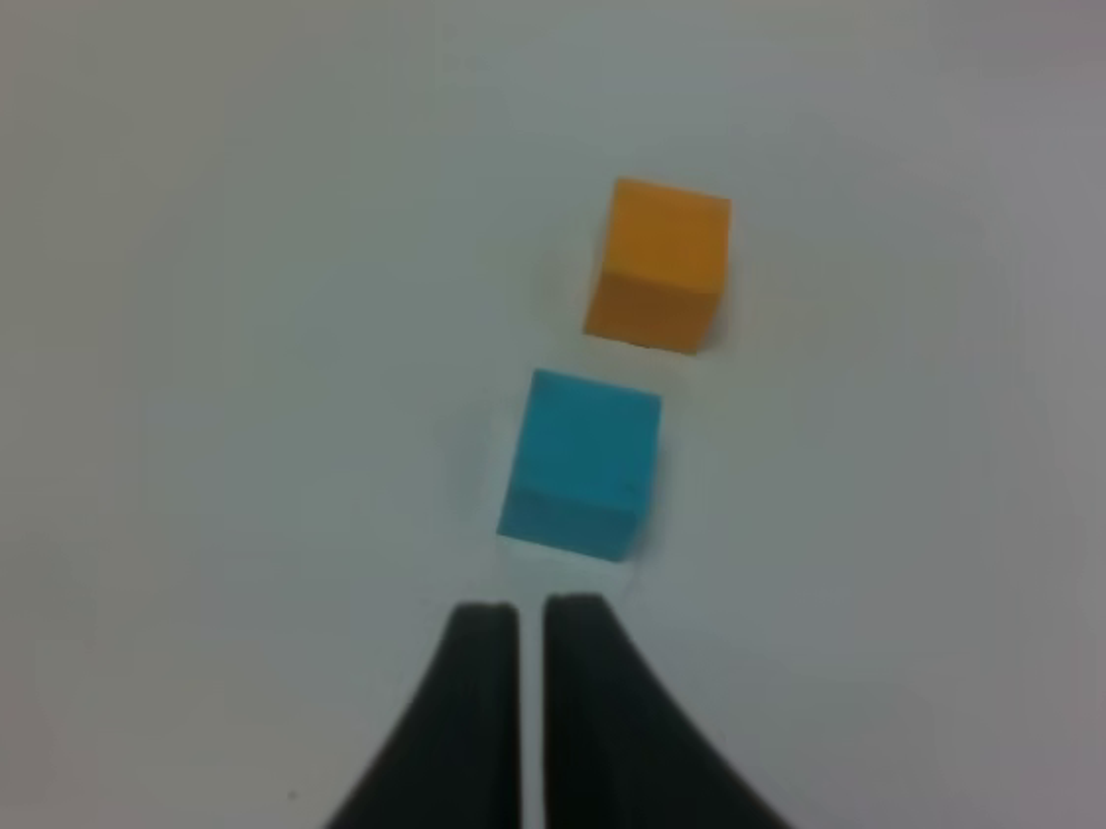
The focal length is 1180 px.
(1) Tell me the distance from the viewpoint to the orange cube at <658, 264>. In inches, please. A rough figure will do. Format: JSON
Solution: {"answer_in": 15}
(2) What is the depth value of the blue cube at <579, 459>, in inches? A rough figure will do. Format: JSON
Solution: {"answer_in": 14}
